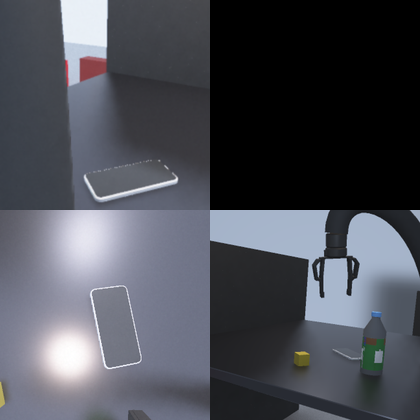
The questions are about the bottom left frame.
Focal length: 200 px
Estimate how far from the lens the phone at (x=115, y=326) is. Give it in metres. 0.365 m
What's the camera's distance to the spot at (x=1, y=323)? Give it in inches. 12.6 in
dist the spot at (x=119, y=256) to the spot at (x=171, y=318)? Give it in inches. 6.1 in
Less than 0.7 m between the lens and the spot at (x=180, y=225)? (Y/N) Y
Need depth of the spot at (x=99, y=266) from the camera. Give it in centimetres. 39.6 cm
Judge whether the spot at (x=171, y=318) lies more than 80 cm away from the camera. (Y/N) N
